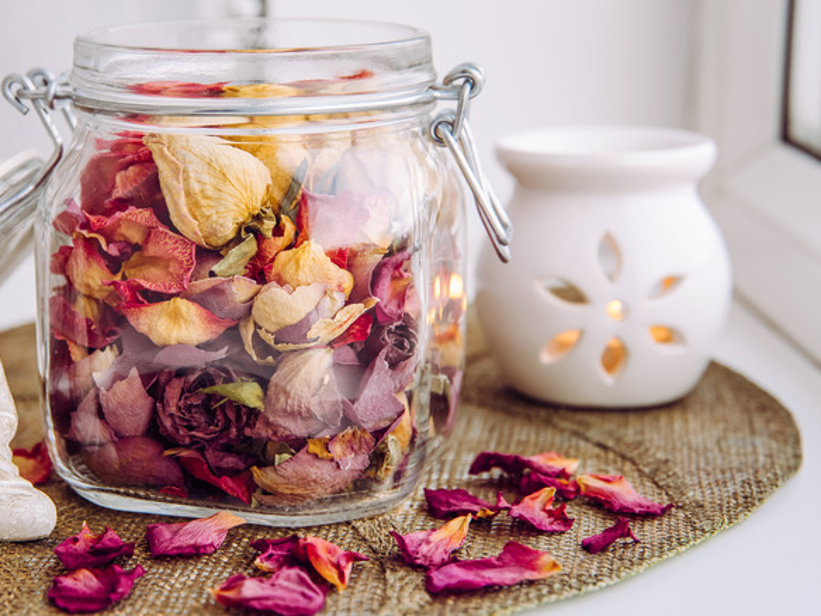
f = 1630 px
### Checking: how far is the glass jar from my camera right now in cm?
42.1

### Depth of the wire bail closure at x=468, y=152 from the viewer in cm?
45.9

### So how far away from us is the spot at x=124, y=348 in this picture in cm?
43.3

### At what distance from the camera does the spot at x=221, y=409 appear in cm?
42.5

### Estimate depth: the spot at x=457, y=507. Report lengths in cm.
44.3

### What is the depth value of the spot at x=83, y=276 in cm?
43.8

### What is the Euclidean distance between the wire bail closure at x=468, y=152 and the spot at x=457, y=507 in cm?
9.9

